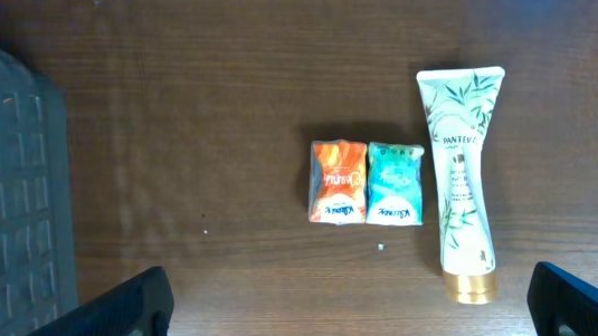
### Ranking the objects by how close they appear to the image's bottom edge, closest first, does the orange packet at (338, 169) rank above the tube? Return JSON.
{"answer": "yes"}

### To bring the orange packet at (338, 169) toward the tube, should the gripper drag it rightward in the image? Return JSON.
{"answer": "yes"}

### Which way, right or left, should the view swing so the shot moves off the orange packet at (338, 169) and onto the tube? Return JSON.
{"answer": "right"}

### Turn the image upside down: which of the tube or the orange packet at (338, 169) would now appear higher? Return JSON.
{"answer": "the orange packet"}

